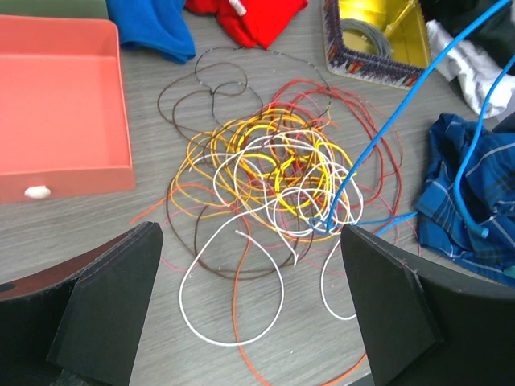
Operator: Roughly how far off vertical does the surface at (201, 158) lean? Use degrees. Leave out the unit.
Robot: 88
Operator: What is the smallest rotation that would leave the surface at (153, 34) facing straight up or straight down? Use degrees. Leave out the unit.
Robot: 20
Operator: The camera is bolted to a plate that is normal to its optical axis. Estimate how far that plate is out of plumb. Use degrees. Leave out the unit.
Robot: 65
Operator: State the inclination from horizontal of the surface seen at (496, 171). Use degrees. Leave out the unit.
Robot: 16
